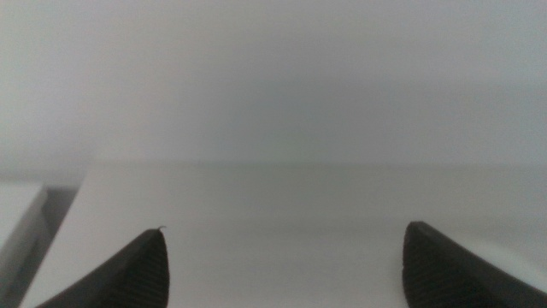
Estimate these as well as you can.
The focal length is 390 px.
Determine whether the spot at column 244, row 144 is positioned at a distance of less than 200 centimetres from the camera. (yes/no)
yes
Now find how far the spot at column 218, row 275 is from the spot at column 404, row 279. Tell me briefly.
They're about 40.3 centimetres apart.
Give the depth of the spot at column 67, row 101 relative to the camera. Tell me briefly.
Roughly 58.9 centimetres.
